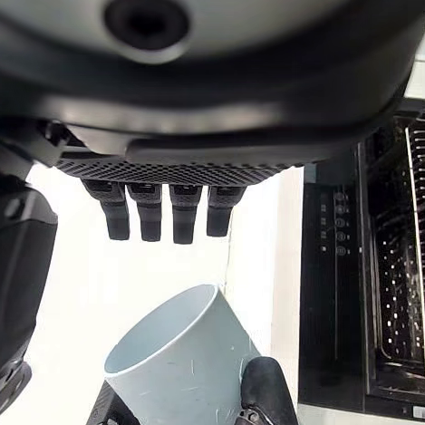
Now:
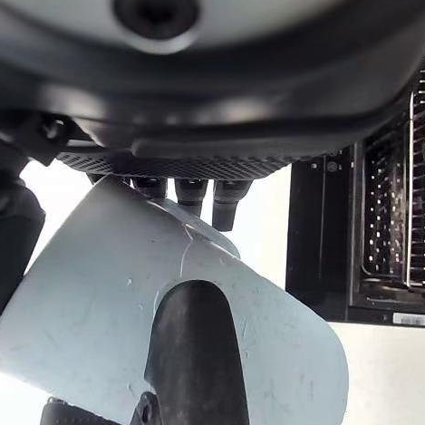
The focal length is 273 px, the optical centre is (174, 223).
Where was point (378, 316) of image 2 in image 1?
[397, 408]
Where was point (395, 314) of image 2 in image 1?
[415, 408]
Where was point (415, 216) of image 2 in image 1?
out of view
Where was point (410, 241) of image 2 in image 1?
out of view
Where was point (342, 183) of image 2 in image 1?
[352, 266]
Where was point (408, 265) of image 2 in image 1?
out of view
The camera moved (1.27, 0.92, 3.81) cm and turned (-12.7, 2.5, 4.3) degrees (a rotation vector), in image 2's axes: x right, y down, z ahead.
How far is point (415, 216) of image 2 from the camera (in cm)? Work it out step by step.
Match in image 1: out of view, so can't triangulate
Depth by eye ≈ 45.6 cm
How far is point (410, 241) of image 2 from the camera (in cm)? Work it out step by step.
Match in image 1: out of view, so can't triangulate
Depth by eye ≈ 45.0 cm
